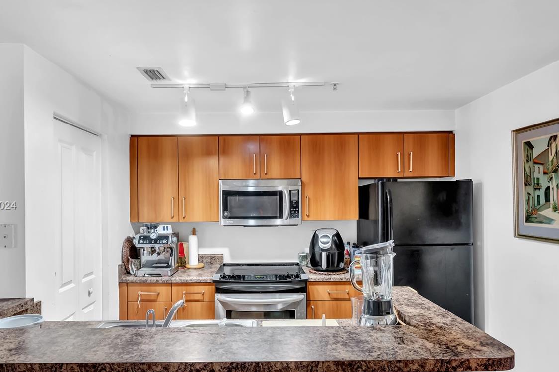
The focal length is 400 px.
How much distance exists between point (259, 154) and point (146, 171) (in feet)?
3.37

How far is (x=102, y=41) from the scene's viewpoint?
1910 mm

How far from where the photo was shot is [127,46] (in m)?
1.97

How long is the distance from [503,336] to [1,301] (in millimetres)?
3125

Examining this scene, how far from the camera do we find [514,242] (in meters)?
2.80

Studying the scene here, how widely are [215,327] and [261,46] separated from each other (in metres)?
1.36

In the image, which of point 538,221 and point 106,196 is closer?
point 538,221

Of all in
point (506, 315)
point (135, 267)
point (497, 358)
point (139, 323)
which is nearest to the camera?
point (497, 358)

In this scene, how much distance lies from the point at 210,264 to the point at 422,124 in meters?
2.32

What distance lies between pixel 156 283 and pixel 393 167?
2299 millimetres

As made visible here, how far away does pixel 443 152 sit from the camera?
12.1ft

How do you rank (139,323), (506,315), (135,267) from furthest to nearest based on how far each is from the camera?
(135,267) > (506,315) > (139,323)

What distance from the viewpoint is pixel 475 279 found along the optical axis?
3.28 m

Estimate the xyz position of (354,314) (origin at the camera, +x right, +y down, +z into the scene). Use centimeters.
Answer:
(30, 52, 163)

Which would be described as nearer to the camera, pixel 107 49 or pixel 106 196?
pixel 107 49

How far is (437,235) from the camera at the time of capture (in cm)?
321

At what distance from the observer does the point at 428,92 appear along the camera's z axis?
3.04 metres

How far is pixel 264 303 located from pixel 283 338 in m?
2.04

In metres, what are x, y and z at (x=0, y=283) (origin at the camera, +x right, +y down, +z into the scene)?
(-1.34, 0.47, 1.82)

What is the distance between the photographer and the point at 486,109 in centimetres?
315

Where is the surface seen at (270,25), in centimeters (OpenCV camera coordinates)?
(-4, -69, 178)

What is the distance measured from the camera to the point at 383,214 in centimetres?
322

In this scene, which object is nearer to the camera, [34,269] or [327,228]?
[34,269]
